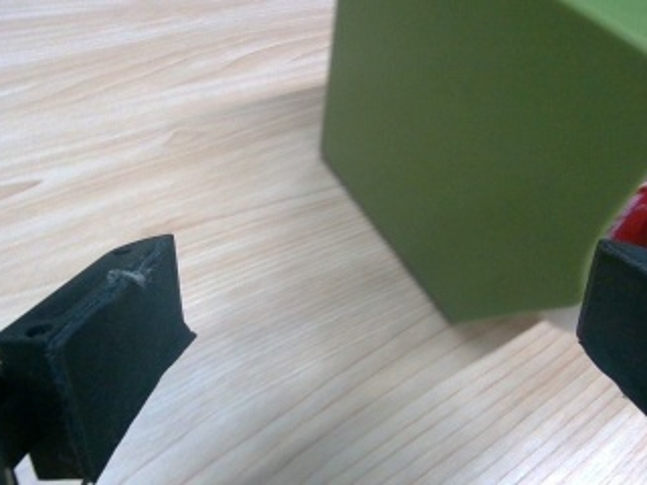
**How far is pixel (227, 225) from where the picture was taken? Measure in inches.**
8.5

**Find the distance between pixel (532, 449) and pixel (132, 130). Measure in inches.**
9.8

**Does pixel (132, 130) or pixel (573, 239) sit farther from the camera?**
pixel (132, 130)

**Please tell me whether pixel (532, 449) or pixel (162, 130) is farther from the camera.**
pixel (162, 130)

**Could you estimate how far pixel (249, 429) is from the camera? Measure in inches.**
6.3

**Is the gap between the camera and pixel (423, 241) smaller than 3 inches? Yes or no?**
No.

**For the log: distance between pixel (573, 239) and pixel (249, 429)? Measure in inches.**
5.0

